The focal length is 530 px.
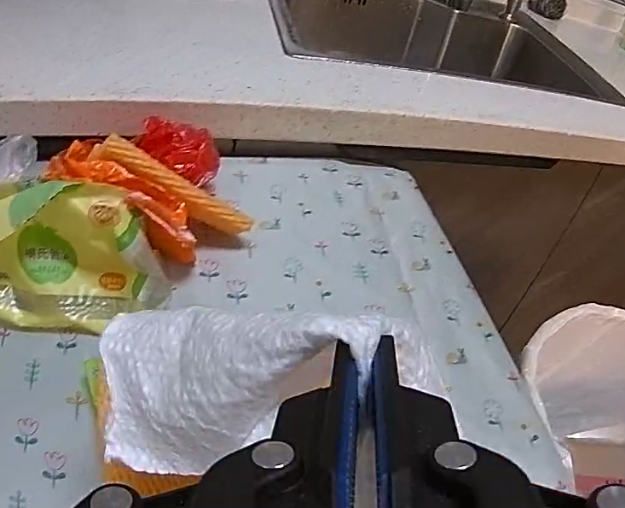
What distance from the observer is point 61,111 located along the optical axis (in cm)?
43.7

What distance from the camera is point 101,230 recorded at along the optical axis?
1.024 ft

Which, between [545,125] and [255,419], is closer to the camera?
[255,419]

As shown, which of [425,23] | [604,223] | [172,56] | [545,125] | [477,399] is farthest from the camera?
[425,23]

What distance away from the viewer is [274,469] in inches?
3.06

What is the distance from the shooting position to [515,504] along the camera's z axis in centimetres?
6.6

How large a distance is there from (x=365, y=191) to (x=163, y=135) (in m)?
0.207

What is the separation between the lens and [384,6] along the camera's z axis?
0.913 metres

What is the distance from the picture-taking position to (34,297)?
12.87 inches

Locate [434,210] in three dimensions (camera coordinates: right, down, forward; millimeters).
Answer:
(153, -54, 648)

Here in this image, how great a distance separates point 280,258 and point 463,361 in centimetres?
16.9

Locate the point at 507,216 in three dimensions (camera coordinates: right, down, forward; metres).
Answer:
(0.268, -0.050, 0.687)

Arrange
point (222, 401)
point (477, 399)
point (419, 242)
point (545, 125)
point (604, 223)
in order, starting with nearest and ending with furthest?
point (222, 401), point (477, 399), point (419, 242), point (545, 125), point (604, 223)

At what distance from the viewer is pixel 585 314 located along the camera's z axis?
1.559 feet

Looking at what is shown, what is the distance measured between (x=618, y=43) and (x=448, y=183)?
0.801 meters

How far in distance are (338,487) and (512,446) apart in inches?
12.14

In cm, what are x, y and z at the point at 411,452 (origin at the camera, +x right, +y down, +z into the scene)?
(1.6, 3.4, 8.4)

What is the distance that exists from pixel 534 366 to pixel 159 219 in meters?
0.322

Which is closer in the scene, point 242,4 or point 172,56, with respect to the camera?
point 172,56

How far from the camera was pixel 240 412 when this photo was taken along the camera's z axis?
146mm

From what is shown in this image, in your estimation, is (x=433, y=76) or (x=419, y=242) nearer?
(x=419, y=242)

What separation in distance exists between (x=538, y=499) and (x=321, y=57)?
1.865 feet

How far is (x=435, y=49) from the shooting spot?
37.90 inches
